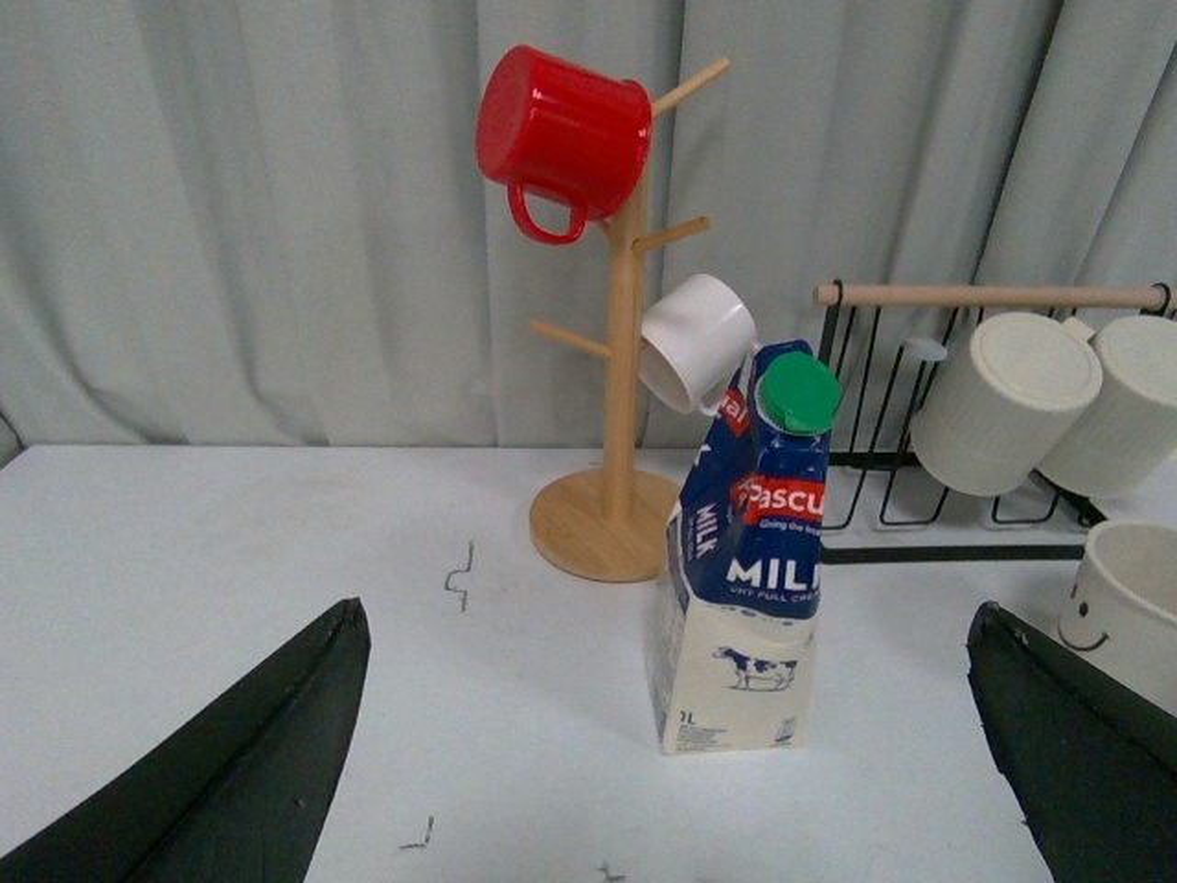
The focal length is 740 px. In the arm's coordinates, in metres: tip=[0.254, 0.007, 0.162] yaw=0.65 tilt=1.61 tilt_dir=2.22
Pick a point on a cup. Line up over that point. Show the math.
Cup: at (1131, 609)
Spot straight below the gripper: below the picture
Error right in the picture ≈ 0.263 m
Error up in the picture ≈ 0.200 m
Picture right, in the arm's axes = (cos(yaw), sin(yaw)) = (cos(0.65), sin(0.65)) = (0.796, 0.605)
Picture up, in the arm's axes = (-sin(yaw), cos(yaw)) = (-0.605, 0.796)
Move = error right × picture right + error up × picture up = 0.263 × (0.796, 0.605) + 0.200 × (-0.605, 0.796) = (0.088, 0.318) m
Goal = tip + move = (0.254, 0.007) + (0.088, 0.318) = (0.342, 0.325) m
Length of the move = √(0.088² + 0.318²) = 0.330 m
Lined up before the move (within 0.02 m)? 0.330 ≥ 0.02, so no
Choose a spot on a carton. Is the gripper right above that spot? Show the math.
Carton: at (736, 589)
Spot straight below the gripper: below the picture
Error right in the picture ≈ 0.056 m
Error up in the picture ≈ 0.163 m
Picture right, in the arm's axes = (cos(yaw), sin(yaw)) = (cos(0.65), sin(0.65)) = (0.796, 0.605)
Picture up, in the arm's axes = (-sin(yaw), cos(yaw)) = (-0.605, 0.796)
Move = error right × picture right + error up × picture up = 0.056 × (0.796, 0.605) + 0.163 × (-0.605, 0.796) = (-0.054, 0.164) m
Goal = tip + move = (0.254, 0.007) + (-0.054, 0.164) = (0.200, 0.171) m
Length of the move = √((-0.054)² + 0.164²) = 0.173 m
Lined up (within 0.02 m)? 0.173 ≥ 0.02, so no
